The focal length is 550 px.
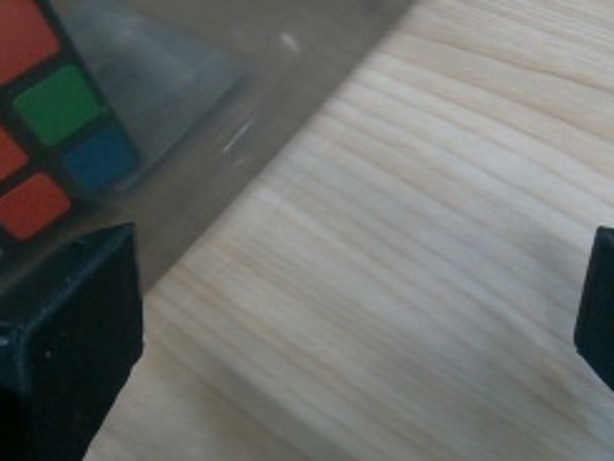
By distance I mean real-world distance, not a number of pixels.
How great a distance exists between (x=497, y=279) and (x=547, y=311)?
1.2 cm

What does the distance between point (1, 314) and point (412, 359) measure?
7.8cm

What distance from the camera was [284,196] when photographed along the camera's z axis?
0.136 m

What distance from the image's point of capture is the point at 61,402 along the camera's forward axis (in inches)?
2.64

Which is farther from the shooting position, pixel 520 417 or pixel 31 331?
pixel 520 417

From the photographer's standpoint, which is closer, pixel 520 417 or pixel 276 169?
pixel 520 417

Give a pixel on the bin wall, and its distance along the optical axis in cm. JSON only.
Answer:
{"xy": [276, 31], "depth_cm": 16.6}

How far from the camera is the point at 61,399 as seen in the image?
67mm

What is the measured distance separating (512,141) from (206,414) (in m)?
0.097

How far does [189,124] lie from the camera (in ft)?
0.496

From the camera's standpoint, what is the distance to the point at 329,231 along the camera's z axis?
0.130 m

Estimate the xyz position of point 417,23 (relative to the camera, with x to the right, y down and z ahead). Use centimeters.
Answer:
(3.3, -6.1, 16.1)

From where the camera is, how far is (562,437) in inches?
4.01

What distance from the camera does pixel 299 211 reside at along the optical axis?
0.437 feet

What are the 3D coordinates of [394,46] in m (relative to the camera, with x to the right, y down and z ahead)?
(0.025, -0.053, 0.157)

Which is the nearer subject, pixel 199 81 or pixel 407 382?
pixel 407 382

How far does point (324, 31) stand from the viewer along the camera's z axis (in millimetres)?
163

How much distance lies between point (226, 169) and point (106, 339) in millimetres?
71
